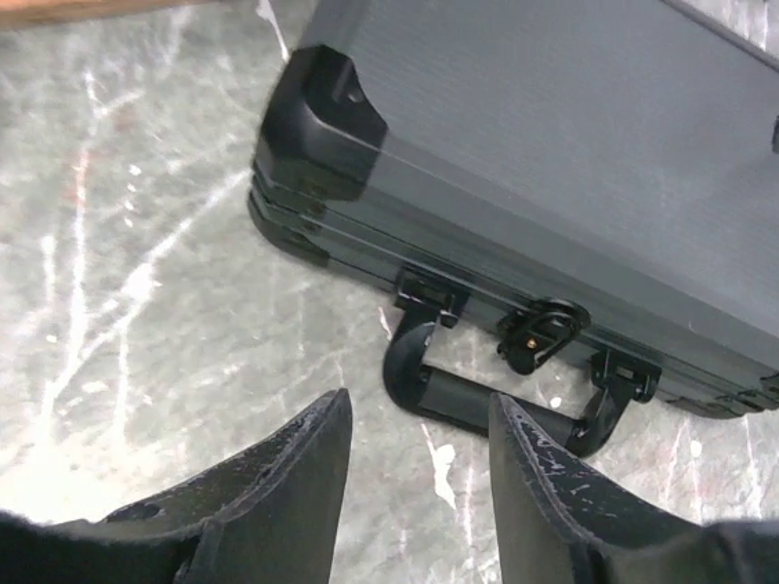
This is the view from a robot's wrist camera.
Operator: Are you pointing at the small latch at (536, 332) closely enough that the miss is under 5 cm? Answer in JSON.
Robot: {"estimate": false}
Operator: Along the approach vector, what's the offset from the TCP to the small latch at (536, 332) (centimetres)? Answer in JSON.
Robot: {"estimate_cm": 11.2}
